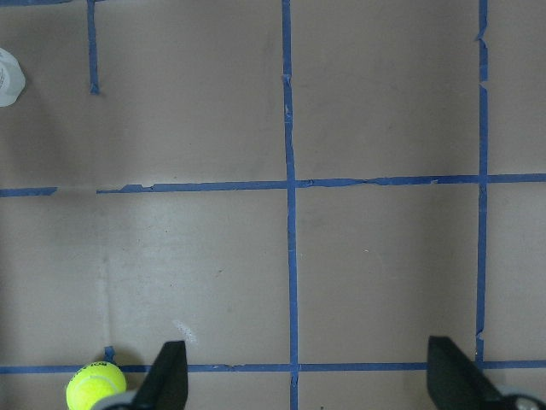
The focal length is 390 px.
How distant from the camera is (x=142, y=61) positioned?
1.609 ft

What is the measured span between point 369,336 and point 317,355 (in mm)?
72

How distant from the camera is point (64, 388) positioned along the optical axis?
528 mm

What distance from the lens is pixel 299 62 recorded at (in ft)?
1.588

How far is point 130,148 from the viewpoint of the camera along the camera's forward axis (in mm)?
499

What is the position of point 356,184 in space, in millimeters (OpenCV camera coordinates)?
(98, -23, 493)

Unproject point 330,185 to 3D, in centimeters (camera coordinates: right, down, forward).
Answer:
(6.6, -2.1, 49.4)

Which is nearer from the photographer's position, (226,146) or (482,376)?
(482,376)

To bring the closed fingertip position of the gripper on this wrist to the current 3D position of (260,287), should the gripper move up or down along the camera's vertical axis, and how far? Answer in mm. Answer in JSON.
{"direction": "down", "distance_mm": 49}

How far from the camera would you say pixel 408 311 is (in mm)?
504

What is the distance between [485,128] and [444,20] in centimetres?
14.0

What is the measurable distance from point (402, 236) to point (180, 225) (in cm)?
28.2

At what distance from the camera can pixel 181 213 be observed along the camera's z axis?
1.653 feet

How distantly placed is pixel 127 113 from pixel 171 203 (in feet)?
0.413

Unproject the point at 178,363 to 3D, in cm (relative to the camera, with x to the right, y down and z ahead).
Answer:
(-3.3, 5.4, 13.3)

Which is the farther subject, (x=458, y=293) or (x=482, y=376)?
(x=458, y=293)

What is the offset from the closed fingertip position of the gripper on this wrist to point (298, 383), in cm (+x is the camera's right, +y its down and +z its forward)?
(1.6, 17.8, 35.7)

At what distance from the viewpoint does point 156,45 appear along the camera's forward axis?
19.22 inches

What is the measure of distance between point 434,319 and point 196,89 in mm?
418

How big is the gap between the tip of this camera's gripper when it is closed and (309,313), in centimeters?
36.0

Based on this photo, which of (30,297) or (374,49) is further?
(30,297)

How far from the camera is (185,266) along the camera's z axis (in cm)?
50.9

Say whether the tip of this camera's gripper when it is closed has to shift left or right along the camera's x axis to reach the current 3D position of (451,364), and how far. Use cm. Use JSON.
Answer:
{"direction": "right", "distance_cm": 4.5}

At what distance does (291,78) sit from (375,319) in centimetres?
32.2

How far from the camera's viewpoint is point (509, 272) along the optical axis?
1.627 feet

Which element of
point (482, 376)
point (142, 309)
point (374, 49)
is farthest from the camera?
point (142, 309)

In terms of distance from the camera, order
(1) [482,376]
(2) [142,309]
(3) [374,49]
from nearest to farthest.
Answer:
(1) [482,376] < (3) [374,49] < (2) [142,309]
